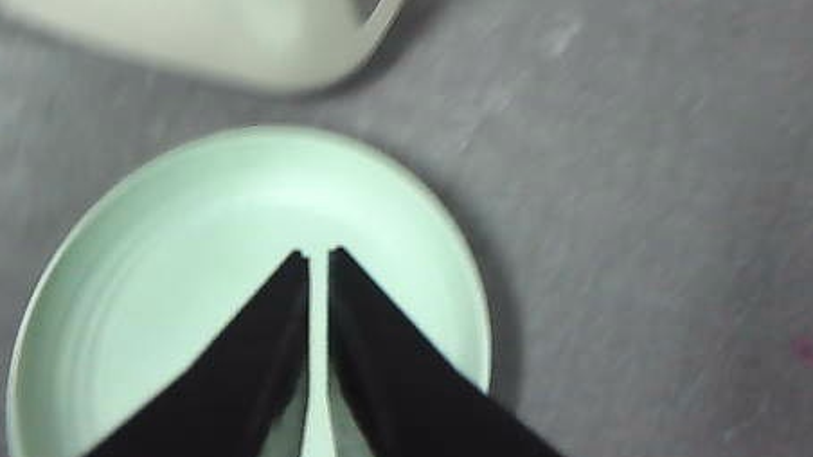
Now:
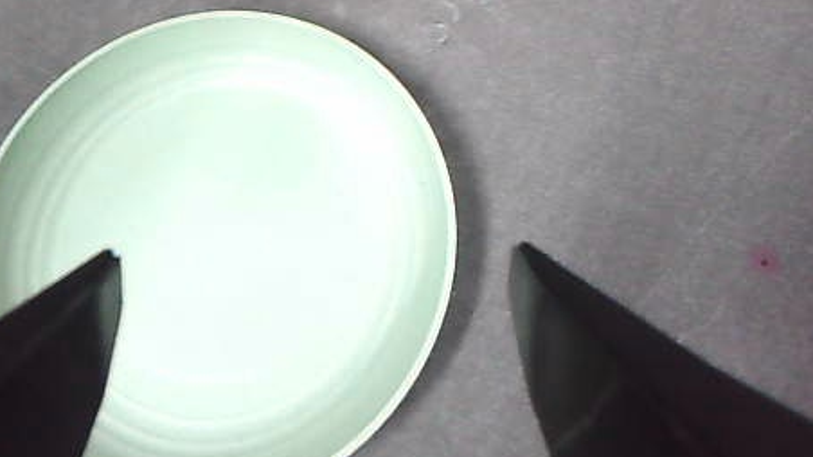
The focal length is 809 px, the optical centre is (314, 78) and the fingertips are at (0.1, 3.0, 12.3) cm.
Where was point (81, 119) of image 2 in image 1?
[120, 241]
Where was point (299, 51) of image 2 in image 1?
[325, 164]
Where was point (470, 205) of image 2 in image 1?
[503, 307]
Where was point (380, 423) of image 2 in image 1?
out of view
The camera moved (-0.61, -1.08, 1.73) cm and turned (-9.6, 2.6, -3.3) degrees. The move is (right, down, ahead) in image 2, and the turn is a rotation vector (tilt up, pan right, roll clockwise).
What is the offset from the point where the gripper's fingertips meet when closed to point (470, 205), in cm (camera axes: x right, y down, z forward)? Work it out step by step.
In image 1: (503, 307)
Lens distortion: small
Without the rotation = (503, 307) rotated by (9.6, -2.6, 3.3) degrees = (450, 174)
Parallax in y = 174 − 205 = -31 px
Pixels from centre = 174 − 78 = 96 px
Depth = (focal length × move down − pixels from centre × move ahead) ÷ parallax = (809 × (-1.08) − 96 × 1.73) ÷ (-31) = (-873.72 − 166.08) ÷ (-31) = -1039.8 ÷ (-31) = 33.5 cm
Right of the camera = (x − centre x) × depth ÷ focal length = (470 − 314) × 33.5 ÷ 809 = 6.5 cm
Down from the camera = (y − centre y) × depth ÷ focal length = (205 − 78) × 33.5 ÷ 809 = 5.3 cm
From the fingertips = (right, down, depth) − fingertips = (6.5, 5.3, 33.5) − (0.1, 3.0, 12.3) = (6.4, 2.3, 21.2) cm
Is that point where the fingertips would close? no
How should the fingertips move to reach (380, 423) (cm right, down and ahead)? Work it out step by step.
In image 1: out of view, so can't triangulate
Depth by eye ≈ 28.2 cm
Right of the camera = (x − centre x) × depth ÷ focal length = (380 − 314) × 28.2 ÷ 809 = 2.3 cm
Down from the camera = (y − centre y) × depth ÷ focal length = (423 − 78) × 28.2 ÷ 809 = 12.0 cm
From the fingertips = (right, down, depth) − fingertips = (2.3, 12.0, 28.2) − (0.1, 3.0, 12.3) = (2.2, 9.0, 15.9) cm
Is that point where the fingertips would close? no
